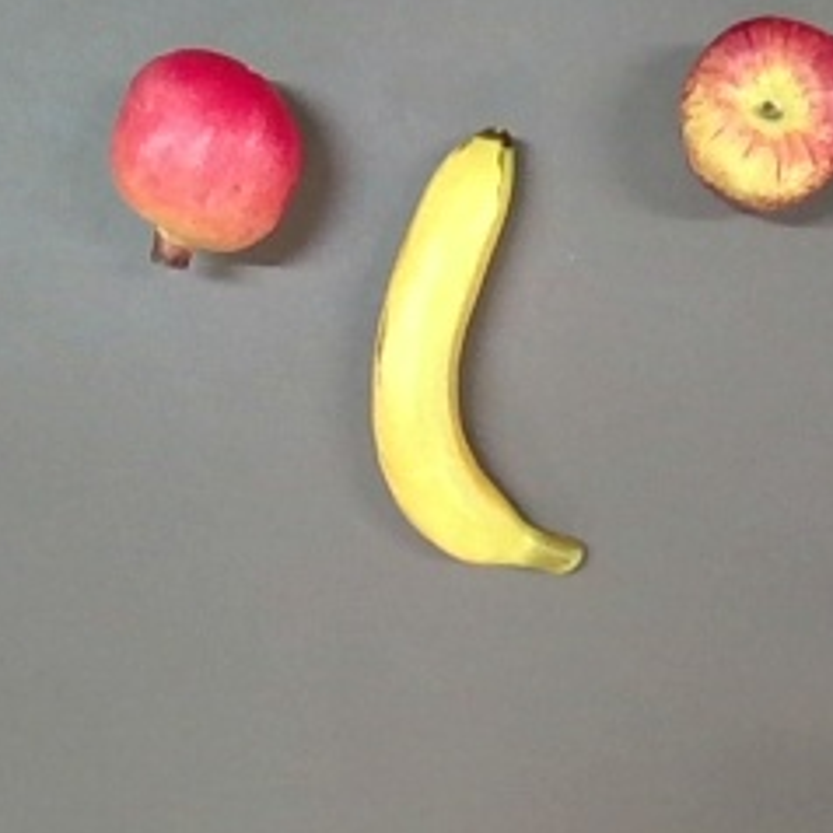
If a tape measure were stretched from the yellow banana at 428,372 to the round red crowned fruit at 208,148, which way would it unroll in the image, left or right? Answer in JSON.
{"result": "left"}

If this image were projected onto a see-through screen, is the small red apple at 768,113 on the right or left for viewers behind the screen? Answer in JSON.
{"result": "left"}

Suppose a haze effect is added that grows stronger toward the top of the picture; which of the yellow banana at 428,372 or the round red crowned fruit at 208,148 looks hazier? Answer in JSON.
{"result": "the round red crowned fruit"}

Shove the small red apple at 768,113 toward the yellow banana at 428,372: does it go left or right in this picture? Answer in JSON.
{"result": "left"}

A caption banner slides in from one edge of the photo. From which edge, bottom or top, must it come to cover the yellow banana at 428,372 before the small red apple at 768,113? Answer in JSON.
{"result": "bottom"}

